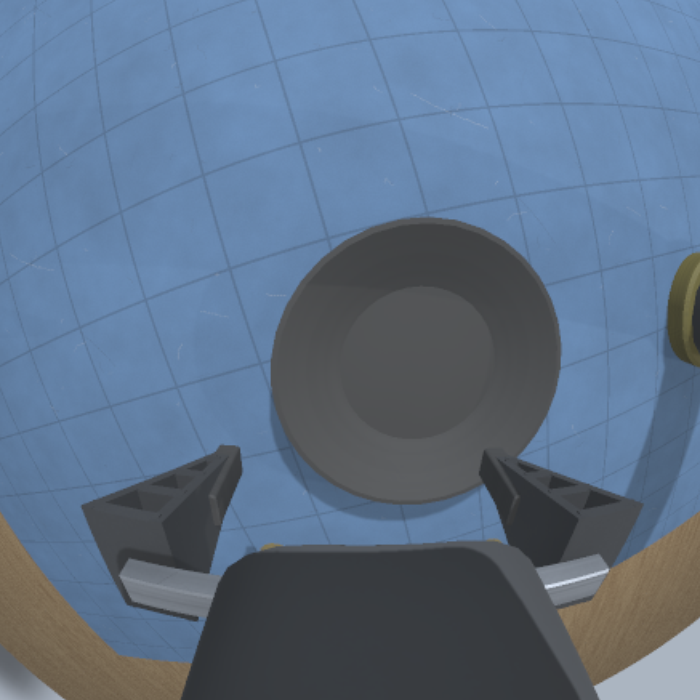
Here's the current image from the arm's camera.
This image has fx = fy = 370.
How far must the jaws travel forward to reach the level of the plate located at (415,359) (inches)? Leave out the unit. 3.8
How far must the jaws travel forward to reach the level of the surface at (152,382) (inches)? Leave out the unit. 3.8
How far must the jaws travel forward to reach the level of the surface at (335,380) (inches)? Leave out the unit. 3.7
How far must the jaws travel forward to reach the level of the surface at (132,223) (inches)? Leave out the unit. 3.9
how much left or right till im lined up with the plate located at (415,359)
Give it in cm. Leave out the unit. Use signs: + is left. -3.4
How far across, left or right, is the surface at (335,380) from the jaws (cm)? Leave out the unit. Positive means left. 1.0
